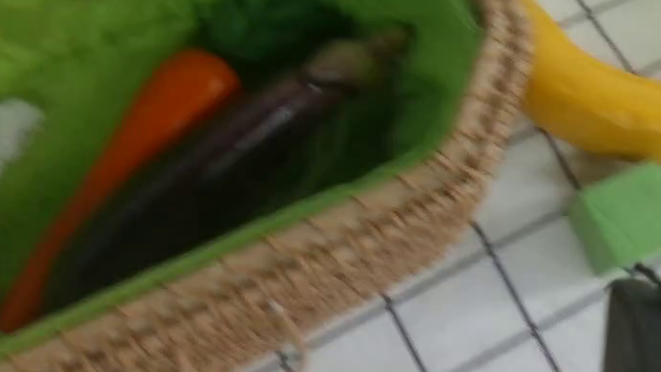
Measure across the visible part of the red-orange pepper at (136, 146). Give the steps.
Physical size: about 10.6 cm
Edges: (27, 266), (218, 57)
Size in pixels = sqrt((218 - 27)^2 + (266 - 57)^2) = 283 px
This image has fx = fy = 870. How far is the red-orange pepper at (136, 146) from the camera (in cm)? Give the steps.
Depth = focal length * physical size / size in pixels = 870 * 10.6 / 283 = 32.6 cm
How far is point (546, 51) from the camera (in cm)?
35.9
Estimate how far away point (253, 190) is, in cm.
32.0
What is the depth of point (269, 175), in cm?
32.2
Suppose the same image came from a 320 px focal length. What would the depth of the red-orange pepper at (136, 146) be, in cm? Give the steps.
Depth = focal length * physical size / size in pixels = 320 * 10.6 / 283 = 12.0 cm
